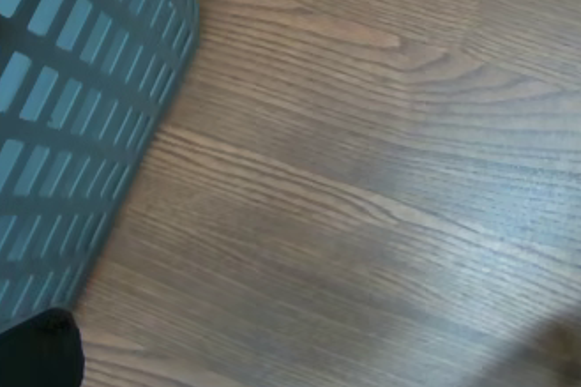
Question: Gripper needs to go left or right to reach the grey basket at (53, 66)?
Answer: left

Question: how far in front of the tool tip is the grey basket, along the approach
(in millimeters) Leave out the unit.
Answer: 180

